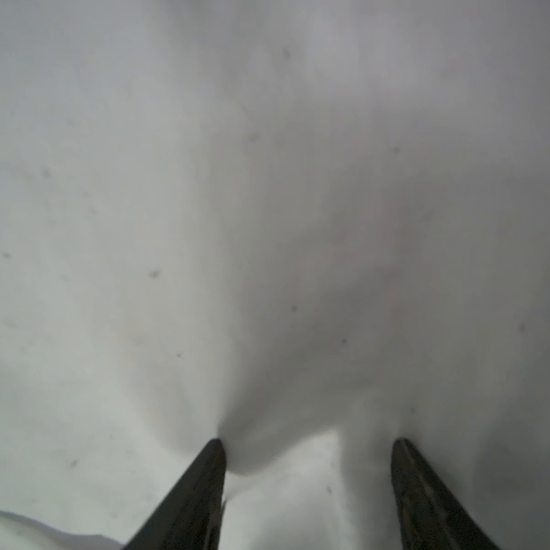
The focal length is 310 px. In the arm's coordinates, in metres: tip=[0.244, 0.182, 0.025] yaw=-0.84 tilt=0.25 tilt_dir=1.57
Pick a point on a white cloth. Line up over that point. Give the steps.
White cloth: pixel (297, 228)
Going straight down, the gripper lands at: (317, 421)
Offset right in the picture ≈ -0.005 m
Offset up in the picture ≈ 0.063 m
Picture right, in the arm's axes = (cos(yaw), sin(yaw)) = (cos(-0.84), sin(-0.84)) = (0.667, -0.745)
Picture up, in the arm's axes = (-sin(yaw), cos(yaw)) = (0.745, 0.667)
Move = offset right · picture right + offset up · picture up = -0.005 · (0.667, -0.745) + 0.063 · (0.745, 0.667) = (0.044, 0.046) m
Goal = tip + move = (0.244, 0.182) + (0.044, 0.046) = (0.288, 0.228) m
Distance to move = √(0.044² + 0.046²) = 0.064 m
Lined up to begin with (within 0.02 m)? 0.064 ≥ 0.02, so no
